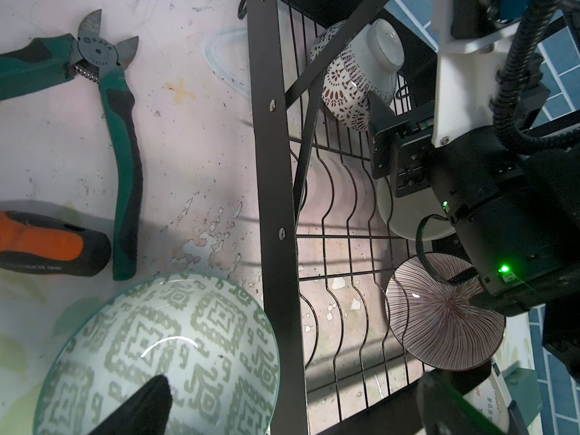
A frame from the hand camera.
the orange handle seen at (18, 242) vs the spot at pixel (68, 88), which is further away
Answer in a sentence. The spot at pixel (68, 88) lies farther out.
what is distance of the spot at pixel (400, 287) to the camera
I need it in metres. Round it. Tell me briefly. 0.31 m or so.
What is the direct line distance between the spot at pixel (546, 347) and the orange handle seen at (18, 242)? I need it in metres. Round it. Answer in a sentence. It's about 0.29 m.
